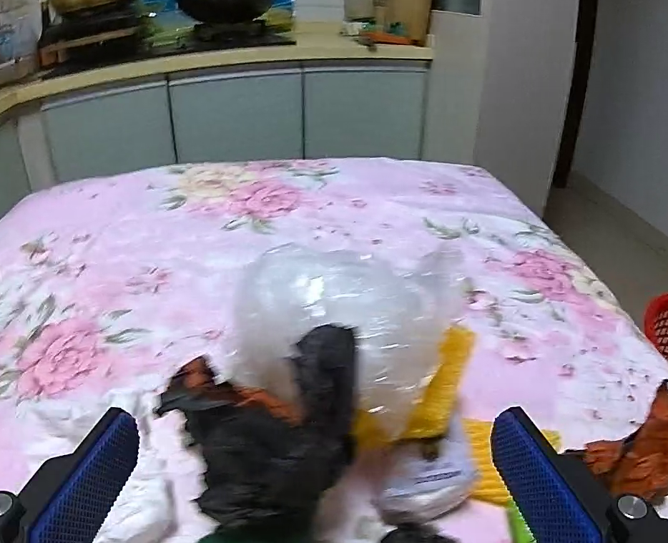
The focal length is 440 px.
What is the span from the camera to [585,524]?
62 millimetres

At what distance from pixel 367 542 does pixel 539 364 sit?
0.177m

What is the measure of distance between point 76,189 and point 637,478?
0.588m

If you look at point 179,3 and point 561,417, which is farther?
point 179,3

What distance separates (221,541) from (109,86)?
3.756 ft

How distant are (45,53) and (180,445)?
1594 mm

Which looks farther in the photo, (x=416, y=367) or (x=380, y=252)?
(x=380, y=252)

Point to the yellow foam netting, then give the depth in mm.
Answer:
(445,390), 193 mm

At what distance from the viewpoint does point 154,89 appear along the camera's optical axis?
1.013 metres

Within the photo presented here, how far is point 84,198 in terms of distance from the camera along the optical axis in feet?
1.484

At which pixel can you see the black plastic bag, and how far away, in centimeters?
(270, 454), 13.5 centimeters

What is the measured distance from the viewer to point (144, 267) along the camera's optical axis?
0.368 m

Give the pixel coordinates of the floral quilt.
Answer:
[84,275]

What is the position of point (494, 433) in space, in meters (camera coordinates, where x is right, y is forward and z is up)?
(0.044, 0.109, -0.044)

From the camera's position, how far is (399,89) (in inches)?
47.69

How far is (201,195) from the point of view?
0.470m

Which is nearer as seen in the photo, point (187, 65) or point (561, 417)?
point (561, 417)

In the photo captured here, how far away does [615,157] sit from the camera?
201.4 centimetres

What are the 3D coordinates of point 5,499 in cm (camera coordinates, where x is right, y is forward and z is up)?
(-6.1, 5.7, -4.2)

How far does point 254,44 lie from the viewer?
3.692ft
